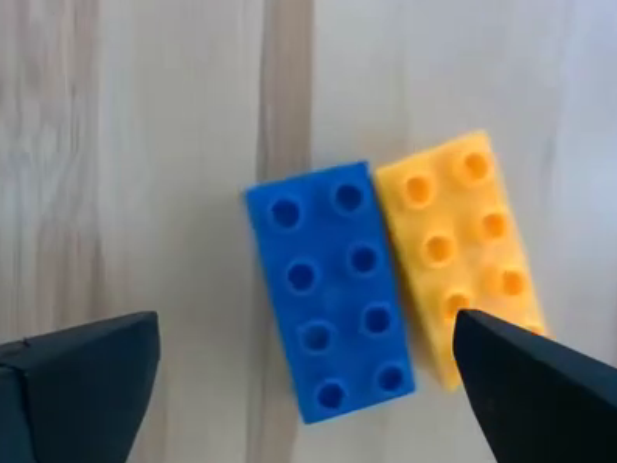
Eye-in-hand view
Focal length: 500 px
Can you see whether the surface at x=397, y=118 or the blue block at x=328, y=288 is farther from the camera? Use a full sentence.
Comparing the surface at x=397, y=118 with the blue block at x=328, y=288, the object at greater depth is the surface at x=397, y=118.
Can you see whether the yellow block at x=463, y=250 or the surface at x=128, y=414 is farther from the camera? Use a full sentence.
Comparing the yellow block at x=463, y=250 with the surface at x=128, y=414, the object at greater depth is the yellow block at x=463, y=250.
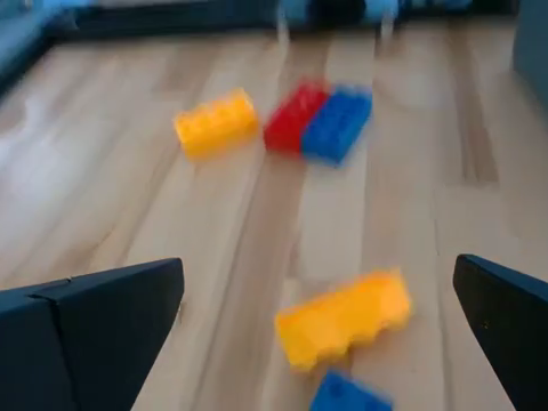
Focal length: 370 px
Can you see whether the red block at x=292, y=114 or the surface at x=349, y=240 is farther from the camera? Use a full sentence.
Comparing the red block at x=292, y=114 with the surface at x=349, y=240, the object at greater depth is the red block at x=292, y=114.
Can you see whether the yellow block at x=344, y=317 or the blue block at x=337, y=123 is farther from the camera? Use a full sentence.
Comparing the yellow block at x=344, y=317 with the blue block at x=337, y=123, the object at greater depth is the blue block.
